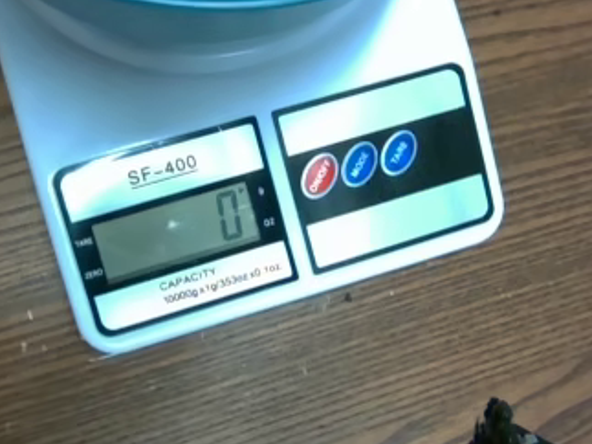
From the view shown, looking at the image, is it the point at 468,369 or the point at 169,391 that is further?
the point at 468,369

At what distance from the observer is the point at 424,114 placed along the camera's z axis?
21.2 centimetres

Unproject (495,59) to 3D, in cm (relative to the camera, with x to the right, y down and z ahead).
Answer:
(7.5, -6.2, 24.3)

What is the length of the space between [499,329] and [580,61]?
0.11 m

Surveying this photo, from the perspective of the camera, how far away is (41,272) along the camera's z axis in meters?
0.19

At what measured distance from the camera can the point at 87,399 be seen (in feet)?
0.64

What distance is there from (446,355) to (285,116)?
0.11 m

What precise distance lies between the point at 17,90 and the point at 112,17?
0.196ft

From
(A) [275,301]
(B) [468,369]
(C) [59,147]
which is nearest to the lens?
(C) [59,147]

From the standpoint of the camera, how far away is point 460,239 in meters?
0.22

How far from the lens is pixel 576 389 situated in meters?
0.24

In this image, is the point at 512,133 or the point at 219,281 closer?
the point at 219,281

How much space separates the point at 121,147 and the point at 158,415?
0.09 metres

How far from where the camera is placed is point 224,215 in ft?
0.64

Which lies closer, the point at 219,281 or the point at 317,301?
the point at 219,281

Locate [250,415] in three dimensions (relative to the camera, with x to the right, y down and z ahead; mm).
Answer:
(-16, 68, 209)

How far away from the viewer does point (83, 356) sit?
0.20 m

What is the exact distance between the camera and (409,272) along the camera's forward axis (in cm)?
22.8

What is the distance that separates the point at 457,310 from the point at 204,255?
9.9 centimetres

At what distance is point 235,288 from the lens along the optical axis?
19.6 cm

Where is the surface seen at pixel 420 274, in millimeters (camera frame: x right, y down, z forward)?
(45, 19, 229)

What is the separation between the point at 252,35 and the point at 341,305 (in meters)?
0.10

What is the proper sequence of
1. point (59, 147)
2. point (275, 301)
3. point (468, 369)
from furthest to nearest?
point (468, 369), point (275, 301), point (59, 147)
